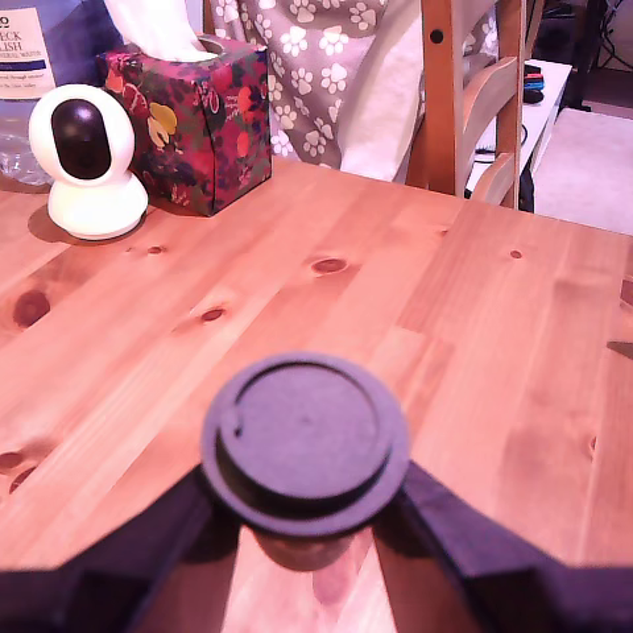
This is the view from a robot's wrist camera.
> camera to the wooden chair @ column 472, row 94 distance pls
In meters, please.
0.654 meters
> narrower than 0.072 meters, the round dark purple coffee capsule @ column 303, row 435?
yes
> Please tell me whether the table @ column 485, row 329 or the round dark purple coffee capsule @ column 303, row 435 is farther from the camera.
the table
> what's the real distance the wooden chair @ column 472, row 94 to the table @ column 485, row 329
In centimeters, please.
34.9 centimeters
